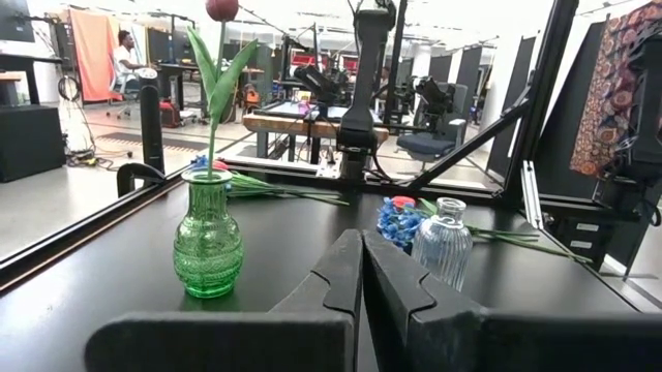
With the point at (x=227, y=95) set to zero depth, the point at (x=626, y=157) sits at 15 inches.
The point at (x=323, y=126) lies at roughly 69 inches from the camera.
From the camera's viewpoint, the closer of the point at (x=527, y=244) and the point at (x=124, y=233) is the point at (x=124, y=233).
Of the point at (x=571, y=297) and the point at (x=552, y=18), the one farther from the camera is the point at (x=552, y=18).
